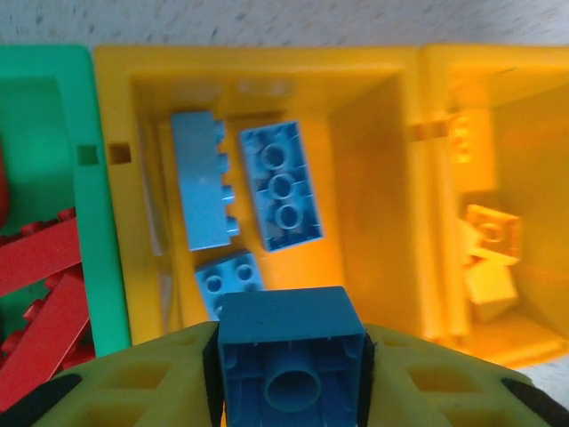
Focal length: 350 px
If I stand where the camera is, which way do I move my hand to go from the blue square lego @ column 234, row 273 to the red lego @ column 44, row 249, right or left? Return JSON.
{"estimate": "left"}
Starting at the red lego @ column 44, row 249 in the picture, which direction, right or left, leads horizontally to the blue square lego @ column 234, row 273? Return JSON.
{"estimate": "right"}
